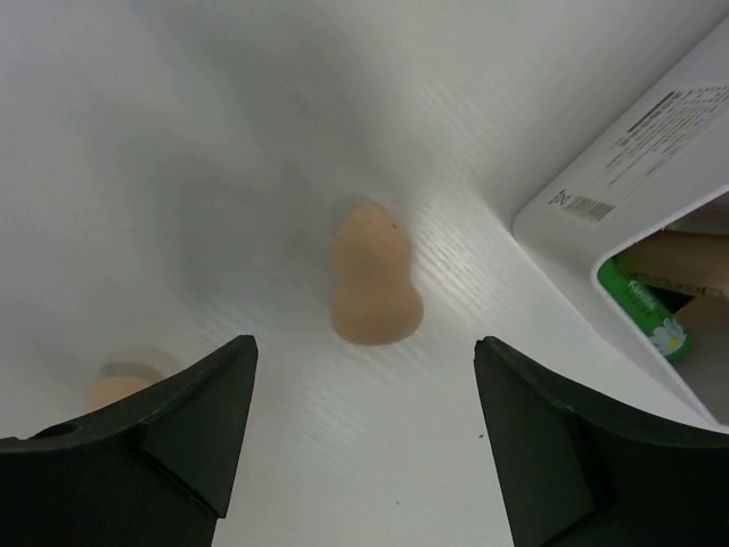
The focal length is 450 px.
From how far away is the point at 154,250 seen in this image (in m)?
0.192

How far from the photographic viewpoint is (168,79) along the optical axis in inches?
6.79

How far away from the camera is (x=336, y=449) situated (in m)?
0.233

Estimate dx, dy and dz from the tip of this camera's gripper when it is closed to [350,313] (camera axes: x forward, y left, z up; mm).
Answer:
(31, 6, 8)

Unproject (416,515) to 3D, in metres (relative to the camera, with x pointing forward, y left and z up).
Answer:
(0.252, -0.025, -0.134)

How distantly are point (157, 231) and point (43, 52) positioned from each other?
2.98 inches

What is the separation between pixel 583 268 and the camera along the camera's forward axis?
0.141 m

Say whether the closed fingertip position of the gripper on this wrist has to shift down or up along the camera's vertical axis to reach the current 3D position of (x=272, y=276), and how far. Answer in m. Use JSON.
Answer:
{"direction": "up", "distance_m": 0.023}

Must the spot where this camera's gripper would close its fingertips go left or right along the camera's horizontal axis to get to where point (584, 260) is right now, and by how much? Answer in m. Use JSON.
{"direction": "right", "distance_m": 0.070}

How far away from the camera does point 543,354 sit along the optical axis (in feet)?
0.746

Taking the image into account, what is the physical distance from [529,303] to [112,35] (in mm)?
209

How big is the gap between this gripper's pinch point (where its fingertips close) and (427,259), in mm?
70

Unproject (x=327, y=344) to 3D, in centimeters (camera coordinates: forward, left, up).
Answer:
(21.4, 2.2, -3.1)

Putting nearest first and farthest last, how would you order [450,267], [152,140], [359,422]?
[152,140]
[450,267]
[359,422]

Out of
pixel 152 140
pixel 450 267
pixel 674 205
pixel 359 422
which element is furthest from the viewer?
pixel 359 422

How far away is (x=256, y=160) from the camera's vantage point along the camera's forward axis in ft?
0.607

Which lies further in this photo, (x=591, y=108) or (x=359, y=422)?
(x=359, y=422)

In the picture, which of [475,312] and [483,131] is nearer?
[483,131]

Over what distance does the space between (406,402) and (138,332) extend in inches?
5.21

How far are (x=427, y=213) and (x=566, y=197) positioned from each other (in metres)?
0.057

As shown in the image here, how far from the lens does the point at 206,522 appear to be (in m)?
0.103

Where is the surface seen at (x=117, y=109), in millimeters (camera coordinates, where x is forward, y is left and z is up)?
(174, 100, 66)

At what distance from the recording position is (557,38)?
0.181m

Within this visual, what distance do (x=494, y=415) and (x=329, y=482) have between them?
0.146 meters

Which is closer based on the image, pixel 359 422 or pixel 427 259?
pixel 427 259

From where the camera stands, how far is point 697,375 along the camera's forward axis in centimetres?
18.0

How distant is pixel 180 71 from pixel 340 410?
0.167m
